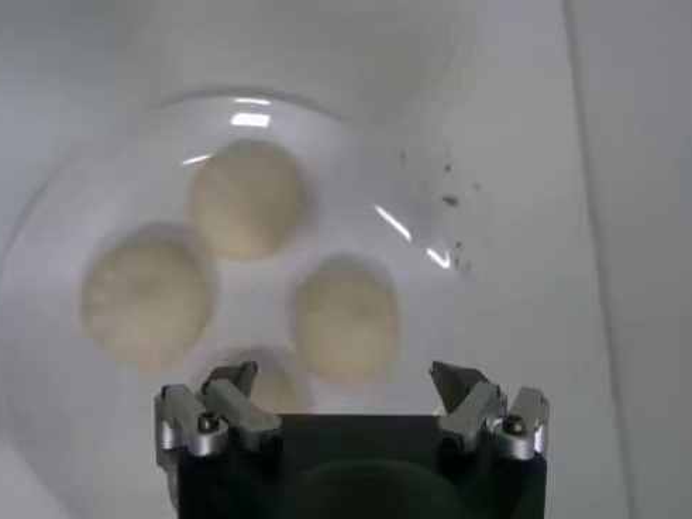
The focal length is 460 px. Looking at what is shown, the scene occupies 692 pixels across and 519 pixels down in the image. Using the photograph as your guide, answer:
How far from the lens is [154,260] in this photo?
0.307m

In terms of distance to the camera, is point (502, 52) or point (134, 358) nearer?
point (134, 358)

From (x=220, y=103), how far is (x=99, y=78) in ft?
0.289

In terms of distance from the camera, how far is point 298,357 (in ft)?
1.078

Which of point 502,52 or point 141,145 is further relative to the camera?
point 502,52

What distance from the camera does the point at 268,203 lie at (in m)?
0.334

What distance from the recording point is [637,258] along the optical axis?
408 mm

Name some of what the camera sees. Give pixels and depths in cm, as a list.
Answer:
- flat white plate (51, 284): 28.4 cm

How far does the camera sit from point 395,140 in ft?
1.224

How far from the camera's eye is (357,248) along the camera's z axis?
0.349 metres

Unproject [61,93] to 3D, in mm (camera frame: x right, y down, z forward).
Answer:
(-197, -114, 308)

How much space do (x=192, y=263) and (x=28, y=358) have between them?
115 mm

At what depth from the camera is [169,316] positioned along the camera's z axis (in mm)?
306

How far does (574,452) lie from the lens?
15.04 inches

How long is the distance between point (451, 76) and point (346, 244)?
17.6 centimetres

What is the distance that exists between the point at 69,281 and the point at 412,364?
0.801 ft

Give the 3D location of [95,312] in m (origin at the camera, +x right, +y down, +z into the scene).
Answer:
(-0.164, 0.035, 0.292)

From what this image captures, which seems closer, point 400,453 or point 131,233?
point 400,453
